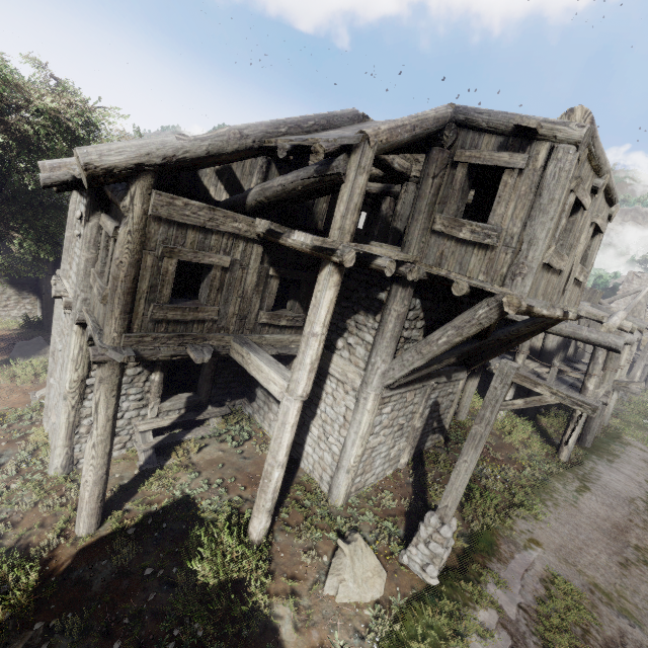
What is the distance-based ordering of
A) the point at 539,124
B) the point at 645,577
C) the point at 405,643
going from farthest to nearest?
the point at 645,577
the point at 405,643
the point at 539,124

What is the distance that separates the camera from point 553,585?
22.6ft

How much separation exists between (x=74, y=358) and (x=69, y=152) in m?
8.32

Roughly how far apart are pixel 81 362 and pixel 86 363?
11cm

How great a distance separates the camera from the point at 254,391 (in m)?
10.9

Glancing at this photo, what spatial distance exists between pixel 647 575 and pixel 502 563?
12.3ft

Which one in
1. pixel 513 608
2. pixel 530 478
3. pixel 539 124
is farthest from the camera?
pixel 530 478

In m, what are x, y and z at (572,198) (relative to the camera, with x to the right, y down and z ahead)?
(4.30, -2.16, 5.61)

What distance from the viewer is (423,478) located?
930 centimetres

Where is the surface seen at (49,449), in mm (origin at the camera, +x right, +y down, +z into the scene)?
(-7563, 3440, 8914)

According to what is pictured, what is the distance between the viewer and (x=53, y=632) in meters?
5.23

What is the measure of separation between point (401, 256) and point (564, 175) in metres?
2.78

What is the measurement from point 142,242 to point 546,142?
22.9 feet

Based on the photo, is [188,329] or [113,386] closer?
[113,386]

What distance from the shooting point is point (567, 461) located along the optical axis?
12172 millimetres

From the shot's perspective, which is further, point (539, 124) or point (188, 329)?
point (188, 329)

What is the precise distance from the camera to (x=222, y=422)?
1047 centimetres

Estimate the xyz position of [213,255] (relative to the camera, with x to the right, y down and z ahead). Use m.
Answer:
(-2.25, -1.38, 6.56)

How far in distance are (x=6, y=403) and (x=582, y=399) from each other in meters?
16.3

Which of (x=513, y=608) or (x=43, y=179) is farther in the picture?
(x=513, y=608)

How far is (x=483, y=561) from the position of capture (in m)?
7.20

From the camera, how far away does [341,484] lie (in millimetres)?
7969

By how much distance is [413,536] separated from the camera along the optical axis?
7.67 meters
